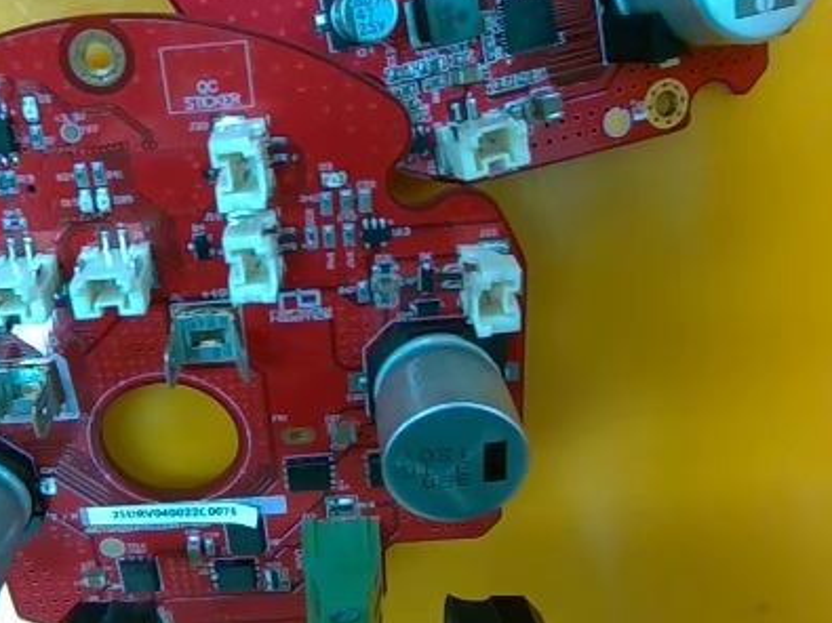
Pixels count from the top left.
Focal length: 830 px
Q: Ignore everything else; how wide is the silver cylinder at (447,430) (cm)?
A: 1.6 centimeters
